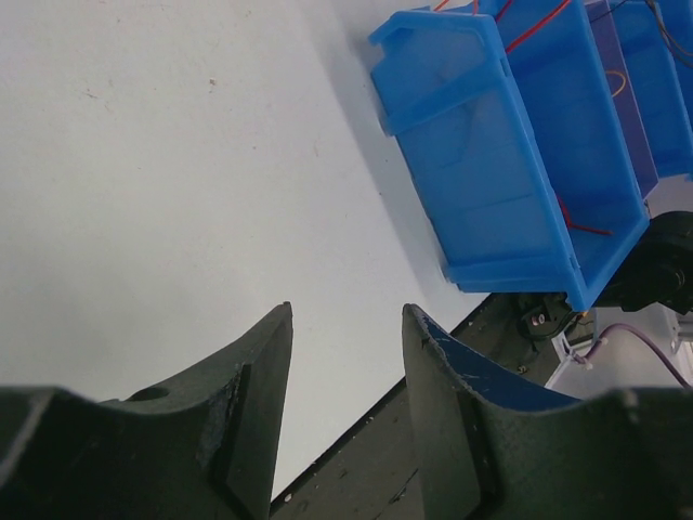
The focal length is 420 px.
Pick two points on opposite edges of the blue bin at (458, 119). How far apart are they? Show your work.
Physical size ≈ 17.8 cm
Edge pixels: (415, 183), (617, 123)
Size in the image = √((617 − 415)² + (183 − 123)²) = 211 px
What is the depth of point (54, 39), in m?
0.216
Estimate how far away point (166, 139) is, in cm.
24.4
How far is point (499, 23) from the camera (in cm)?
37.8
